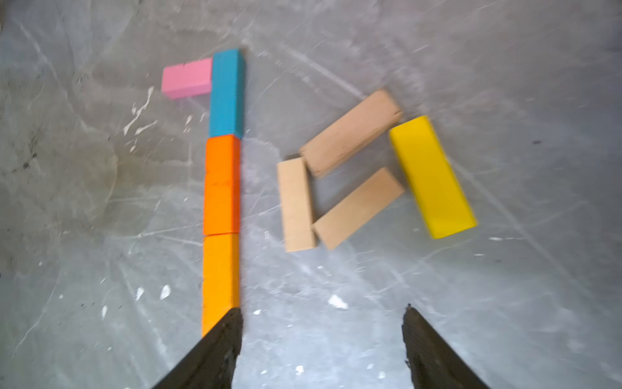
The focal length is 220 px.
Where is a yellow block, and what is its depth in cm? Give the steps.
Location: (432, 177)
Edge pixels: (406, 122), (456, 233)
Span in pixels = √((456 - 406)² + (233 - 122)²) = 122 px
Physical span ≈ 9.1 cm
Depth = focal length · physical span / span in pixels = 220 · 9.1 / 122 = 16.4 cm
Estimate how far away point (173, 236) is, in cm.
22.4
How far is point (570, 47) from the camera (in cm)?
18.7
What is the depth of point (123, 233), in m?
0.235
